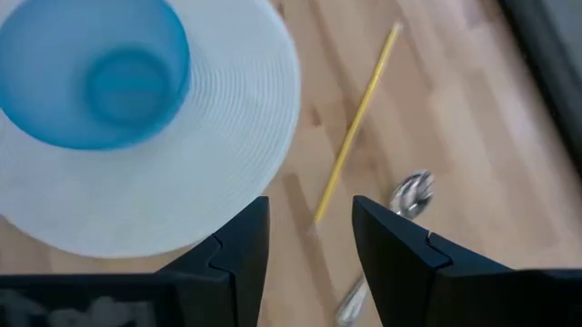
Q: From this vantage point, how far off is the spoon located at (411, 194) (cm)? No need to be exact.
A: 33
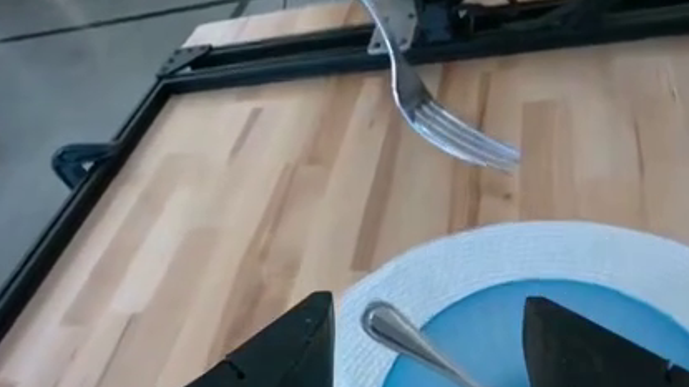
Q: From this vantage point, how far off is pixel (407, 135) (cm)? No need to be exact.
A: 53
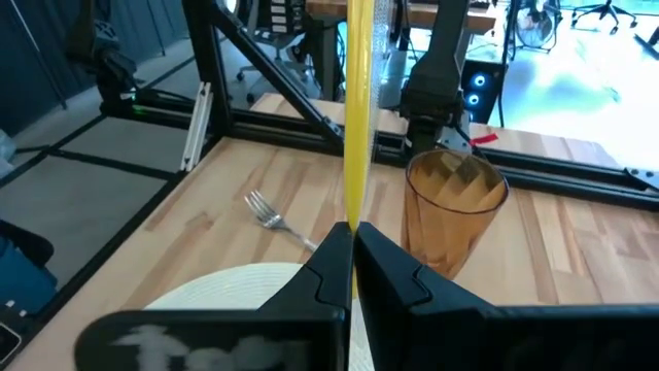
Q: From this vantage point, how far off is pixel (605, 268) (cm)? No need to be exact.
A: 41
